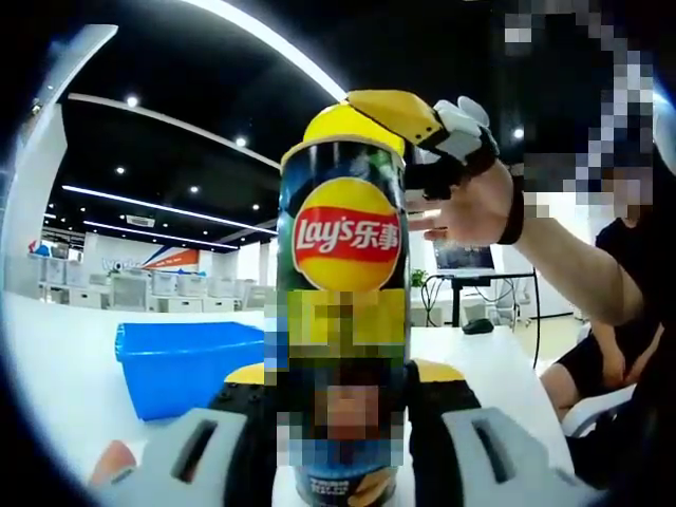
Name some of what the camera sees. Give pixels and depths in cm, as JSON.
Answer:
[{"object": "round yellow plastic lid", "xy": [349, 124], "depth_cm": 10.9}]

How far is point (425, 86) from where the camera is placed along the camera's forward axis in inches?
70.32

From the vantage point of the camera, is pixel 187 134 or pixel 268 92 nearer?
pixel 268 92

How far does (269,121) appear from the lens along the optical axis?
7.777 ft

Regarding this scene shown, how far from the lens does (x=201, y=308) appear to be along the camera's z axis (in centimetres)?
198.0

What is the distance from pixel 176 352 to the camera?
14.9 centimetres

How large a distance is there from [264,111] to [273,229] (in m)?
3.693

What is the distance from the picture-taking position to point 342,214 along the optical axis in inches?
3.23

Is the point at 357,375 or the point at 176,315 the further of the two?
the point at 176,315

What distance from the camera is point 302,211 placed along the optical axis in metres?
0.085

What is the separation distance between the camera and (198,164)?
292.6 cm

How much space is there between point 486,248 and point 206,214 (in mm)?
5652

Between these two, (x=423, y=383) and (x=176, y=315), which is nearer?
(x=423, y=383)

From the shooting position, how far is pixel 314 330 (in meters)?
0.078

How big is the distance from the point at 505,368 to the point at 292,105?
113.15 inches

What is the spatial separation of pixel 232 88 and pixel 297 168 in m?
2.734

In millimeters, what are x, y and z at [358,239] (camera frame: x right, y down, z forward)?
(5, -7, 82)

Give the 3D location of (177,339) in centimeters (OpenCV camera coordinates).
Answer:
(-26.5, 13.0, 26.0)
